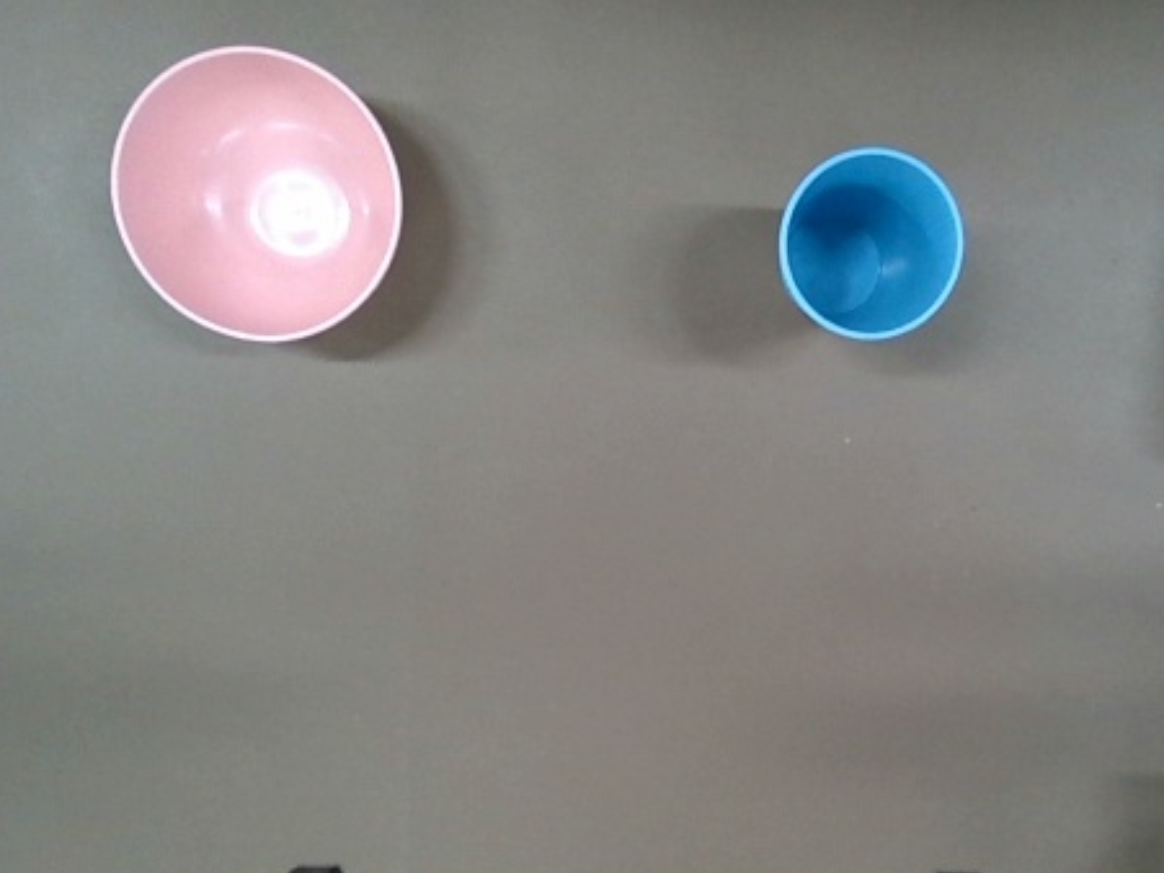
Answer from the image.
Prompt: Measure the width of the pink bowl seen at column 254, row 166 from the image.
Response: 135 millimetres

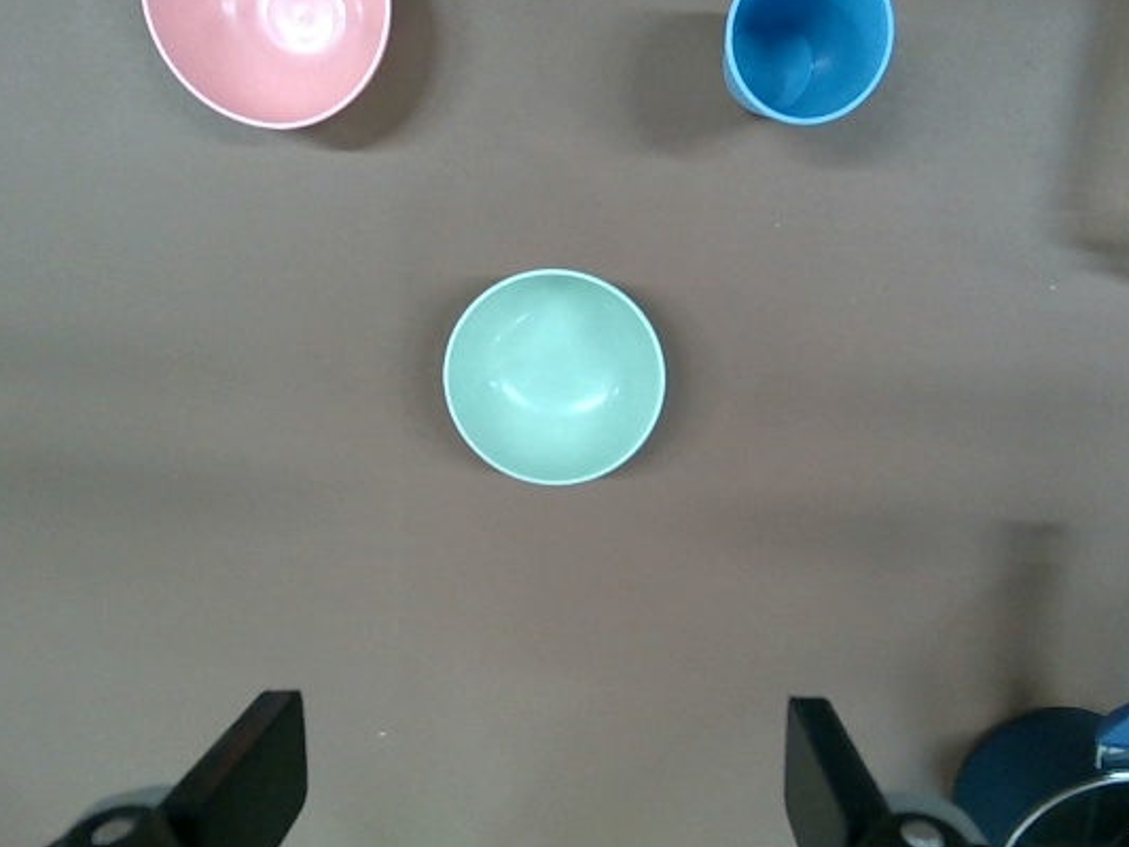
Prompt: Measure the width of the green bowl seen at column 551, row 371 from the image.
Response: 139 millimetres

